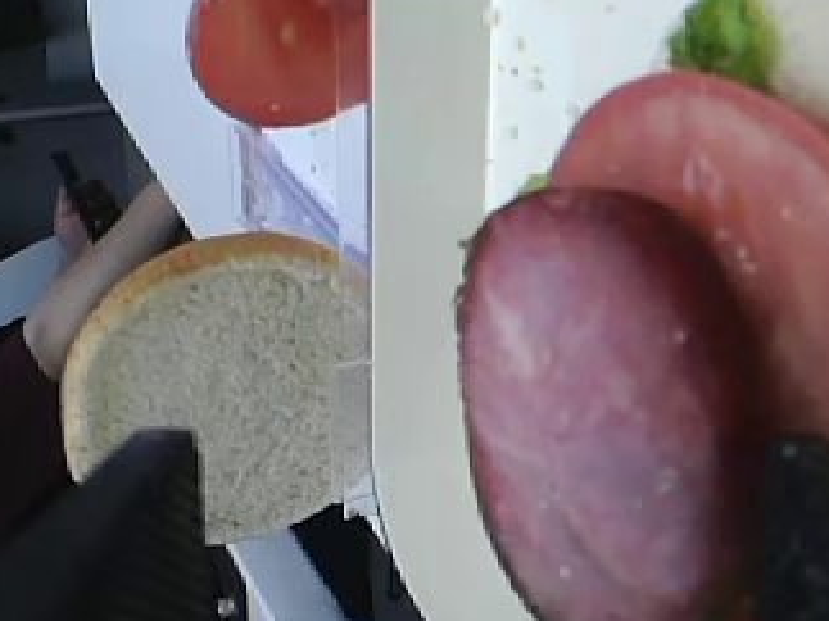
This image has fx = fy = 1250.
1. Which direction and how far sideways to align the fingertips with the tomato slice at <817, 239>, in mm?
37 millimeters right
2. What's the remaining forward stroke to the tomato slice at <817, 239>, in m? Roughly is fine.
0.03 meters
